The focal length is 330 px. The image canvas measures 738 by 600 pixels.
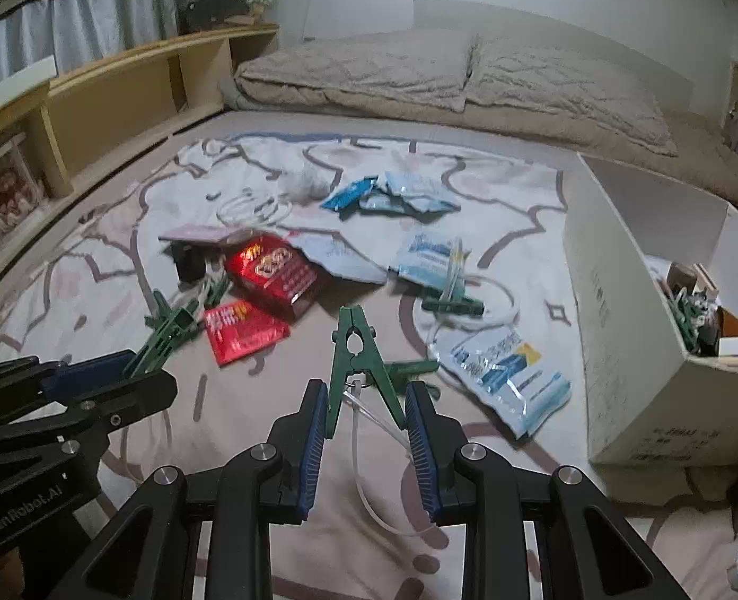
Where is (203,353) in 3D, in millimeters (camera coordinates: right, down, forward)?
(-133, 43, 239)

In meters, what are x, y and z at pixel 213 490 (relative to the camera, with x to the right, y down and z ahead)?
(-0.038, 0.047, 0.064)

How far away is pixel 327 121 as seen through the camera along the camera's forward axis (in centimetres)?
77.7

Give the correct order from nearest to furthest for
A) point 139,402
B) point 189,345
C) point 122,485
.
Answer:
point 139,402 < point 122,485 < point 189,345

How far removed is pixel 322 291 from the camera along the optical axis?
0.946ft

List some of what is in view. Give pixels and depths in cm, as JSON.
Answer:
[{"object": "plastic mask pack", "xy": [508, 372], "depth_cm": 20.7}, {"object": "white cardboard box", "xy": [625, 314], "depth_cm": 16.2}]

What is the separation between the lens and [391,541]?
142 millimetres

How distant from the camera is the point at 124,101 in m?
0.708

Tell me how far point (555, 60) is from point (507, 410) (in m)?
1.037

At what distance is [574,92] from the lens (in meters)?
0.642

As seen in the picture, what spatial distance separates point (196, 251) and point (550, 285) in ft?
1.252

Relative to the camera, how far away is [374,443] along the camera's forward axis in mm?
187

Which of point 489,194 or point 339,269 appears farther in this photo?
point 489,194

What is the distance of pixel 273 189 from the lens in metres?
0.453

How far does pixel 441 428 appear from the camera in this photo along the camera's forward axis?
9.1 cm

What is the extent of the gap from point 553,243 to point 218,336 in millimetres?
378

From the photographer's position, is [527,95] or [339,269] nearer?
[339,269]

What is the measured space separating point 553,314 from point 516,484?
9.61 inches
